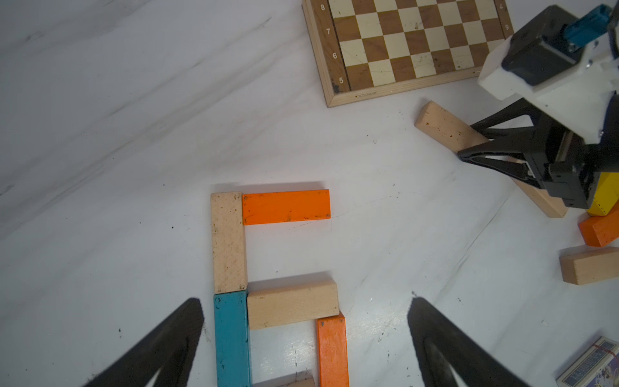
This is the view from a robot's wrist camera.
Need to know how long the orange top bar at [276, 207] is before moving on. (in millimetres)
88 millimetres
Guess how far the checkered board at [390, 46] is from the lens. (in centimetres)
23.5 centimetres
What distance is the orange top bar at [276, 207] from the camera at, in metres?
0.219 metres
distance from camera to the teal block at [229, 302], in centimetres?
20.4 centimetres
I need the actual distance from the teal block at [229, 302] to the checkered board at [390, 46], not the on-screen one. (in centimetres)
29.6 centimetres
